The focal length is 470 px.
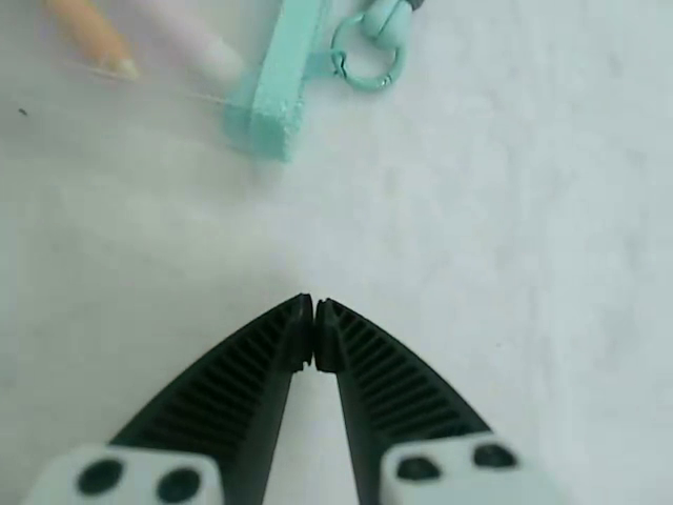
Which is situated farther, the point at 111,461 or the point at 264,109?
the point at 264,109

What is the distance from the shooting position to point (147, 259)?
0.158 metres

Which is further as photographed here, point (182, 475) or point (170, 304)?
point (170, 304)

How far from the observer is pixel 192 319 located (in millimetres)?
156

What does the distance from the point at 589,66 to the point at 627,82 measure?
16 mm

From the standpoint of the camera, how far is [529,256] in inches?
6.70

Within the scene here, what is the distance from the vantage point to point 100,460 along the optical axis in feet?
0.242

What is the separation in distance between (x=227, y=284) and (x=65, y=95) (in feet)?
0.280

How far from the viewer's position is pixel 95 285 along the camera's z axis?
0.155 m

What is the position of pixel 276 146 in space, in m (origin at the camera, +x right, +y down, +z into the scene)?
(-0.024, -0.036, 0.162)

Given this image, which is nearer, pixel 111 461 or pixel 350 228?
pixel 111 461

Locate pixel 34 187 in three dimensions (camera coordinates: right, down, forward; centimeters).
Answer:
(-10.3, -2.1, 15.7)

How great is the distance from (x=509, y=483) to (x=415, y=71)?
146mm

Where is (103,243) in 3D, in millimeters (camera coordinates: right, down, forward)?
(-80, -3, 157)

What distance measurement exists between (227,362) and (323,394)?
0.059 meters

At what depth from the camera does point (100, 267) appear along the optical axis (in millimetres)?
156

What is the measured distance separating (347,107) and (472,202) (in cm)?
5.7

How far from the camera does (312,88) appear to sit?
6.71 inches

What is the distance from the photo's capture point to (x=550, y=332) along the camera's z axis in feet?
0.550

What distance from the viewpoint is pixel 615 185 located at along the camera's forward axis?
17.7cm

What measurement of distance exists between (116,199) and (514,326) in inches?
5.63
